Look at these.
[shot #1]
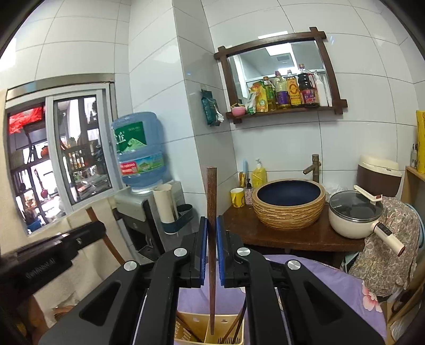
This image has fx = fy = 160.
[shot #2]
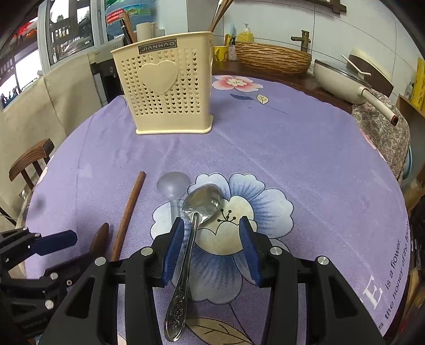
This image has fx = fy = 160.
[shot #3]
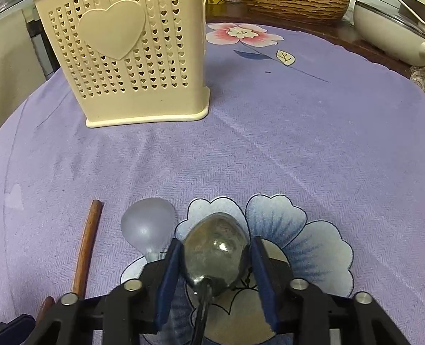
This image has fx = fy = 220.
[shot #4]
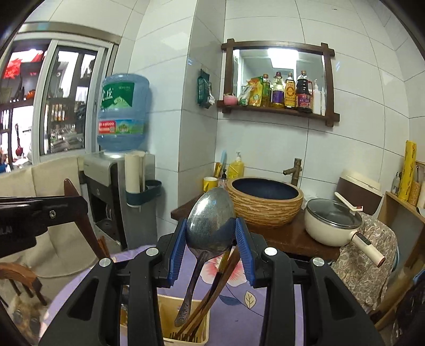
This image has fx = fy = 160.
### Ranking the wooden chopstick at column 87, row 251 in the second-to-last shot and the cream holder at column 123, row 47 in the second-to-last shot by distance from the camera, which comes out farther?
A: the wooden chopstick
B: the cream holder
B

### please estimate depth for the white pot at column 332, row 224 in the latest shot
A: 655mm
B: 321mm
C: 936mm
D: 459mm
D

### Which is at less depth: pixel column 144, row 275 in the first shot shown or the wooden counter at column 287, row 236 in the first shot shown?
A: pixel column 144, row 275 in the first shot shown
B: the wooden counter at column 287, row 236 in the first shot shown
A

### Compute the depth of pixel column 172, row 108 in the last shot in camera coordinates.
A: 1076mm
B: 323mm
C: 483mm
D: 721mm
D

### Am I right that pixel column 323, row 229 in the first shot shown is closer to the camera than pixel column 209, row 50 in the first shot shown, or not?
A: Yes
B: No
A

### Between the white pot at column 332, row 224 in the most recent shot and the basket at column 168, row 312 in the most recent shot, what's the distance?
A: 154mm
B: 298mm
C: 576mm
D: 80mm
C

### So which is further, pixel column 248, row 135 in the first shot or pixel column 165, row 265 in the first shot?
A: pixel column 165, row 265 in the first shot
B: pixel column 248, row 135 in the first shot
B

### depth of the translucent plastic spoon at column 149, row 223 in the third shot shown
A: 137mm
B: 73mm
A

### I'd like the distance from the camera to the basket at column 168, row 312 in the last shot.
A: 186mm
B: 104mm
A

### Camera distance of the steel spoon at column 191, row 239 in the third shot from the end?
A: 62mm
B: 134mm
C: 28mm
B

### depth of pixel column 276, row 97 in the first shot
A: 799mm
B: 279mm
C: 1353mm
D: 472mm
A

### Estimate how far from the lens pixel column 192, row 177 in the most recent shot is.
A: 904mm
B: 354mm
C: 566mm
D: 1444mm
A

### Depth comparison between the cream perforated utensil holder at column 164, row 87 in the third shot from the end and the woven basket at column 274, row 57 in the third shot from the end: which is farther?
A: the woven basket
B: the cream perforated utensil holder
A

